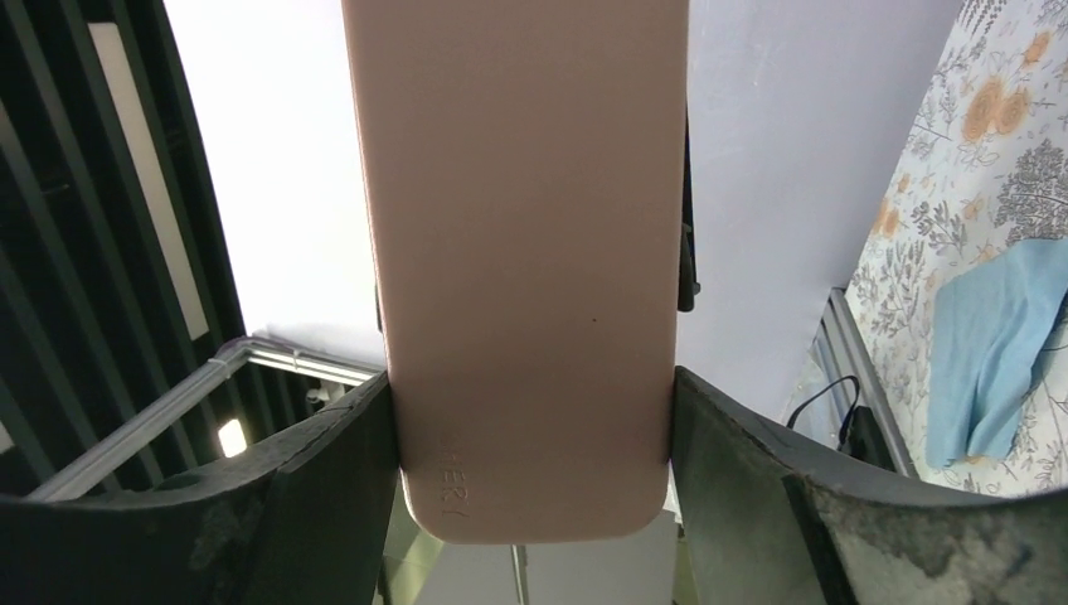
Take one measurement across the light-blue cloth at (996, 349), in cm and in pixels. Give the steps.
Actual size ~ 12.6 cm
Edge pixels: (990, 456), (1003, 252)
Size in the image = sqrt((1003 - 990)**2 + (456 - 252)**2) = 204 px
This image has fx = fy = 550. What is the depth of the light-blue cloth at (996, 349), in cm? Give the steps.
Distance from the camera = focal length * actual size / size in the image = 550 * 12.6 / 204 = 34.0 cm
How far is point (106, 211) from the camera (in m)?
1.933
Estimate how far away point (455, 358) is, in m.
0.124
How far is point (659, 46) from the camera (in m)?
0.106
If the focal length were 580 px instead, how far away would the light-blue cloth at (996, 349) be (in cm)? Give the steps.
Distance from the camera = focal length * actual size / size in the image = 580 * 12.6 / 204 = 35.8 cm
